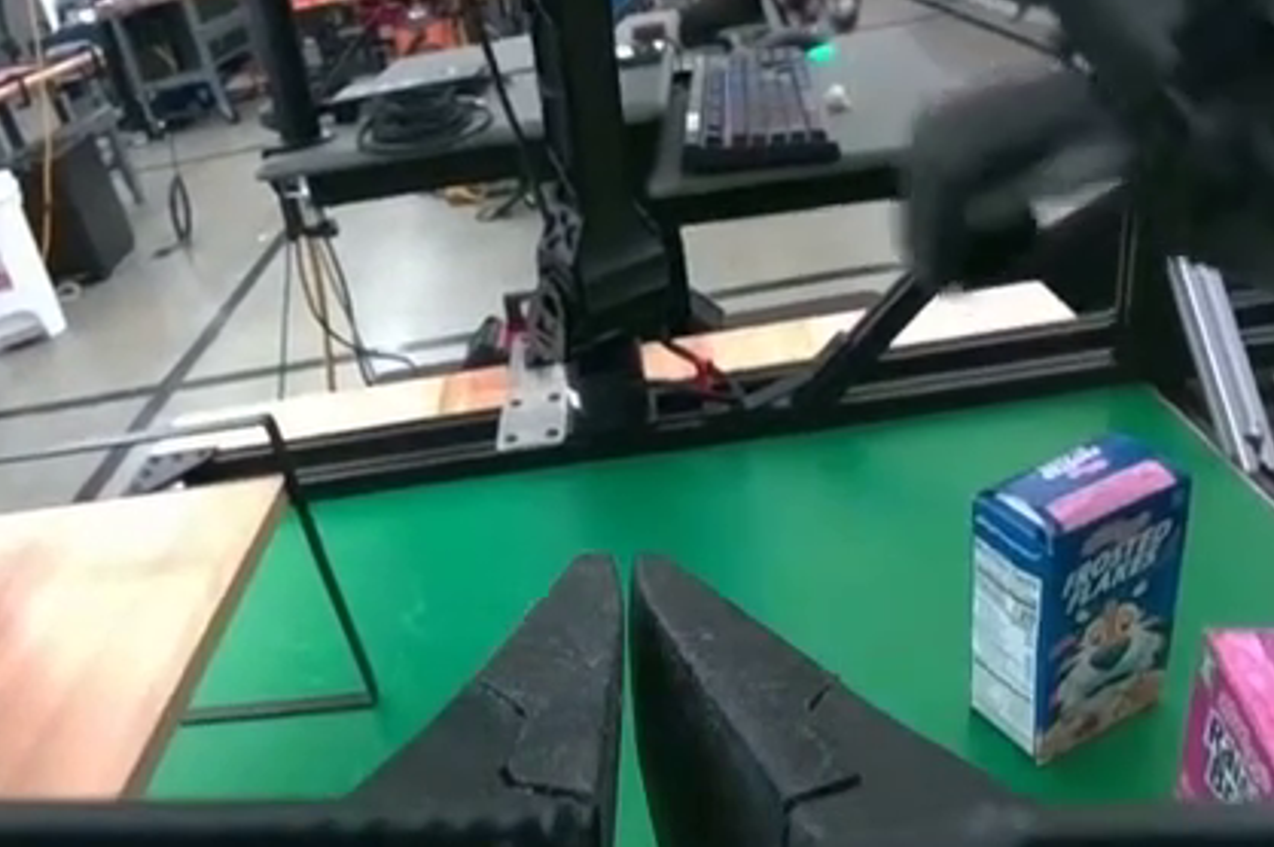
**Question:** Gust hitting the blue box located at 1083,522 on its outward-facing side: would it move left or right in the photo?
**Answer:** Left

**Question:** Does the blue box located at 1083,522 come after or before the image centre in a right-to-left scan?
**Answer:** Before

